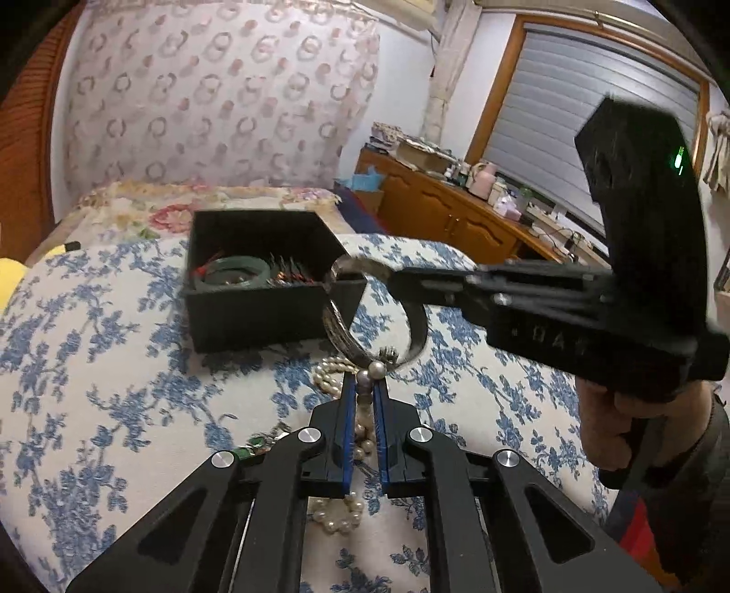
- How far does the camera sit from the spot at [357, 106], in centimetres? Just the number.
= 176.7
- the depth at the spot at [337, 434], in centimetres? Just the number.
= 8.1
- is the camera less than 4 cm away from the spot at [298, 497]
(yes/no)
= No.
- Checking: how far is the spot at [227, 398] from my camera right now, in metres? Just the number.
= 0.160
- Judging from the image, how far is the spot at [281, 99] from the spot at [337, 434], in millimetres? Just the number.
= 2157
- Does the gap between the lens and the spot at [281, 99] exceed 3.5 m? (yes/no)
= No.
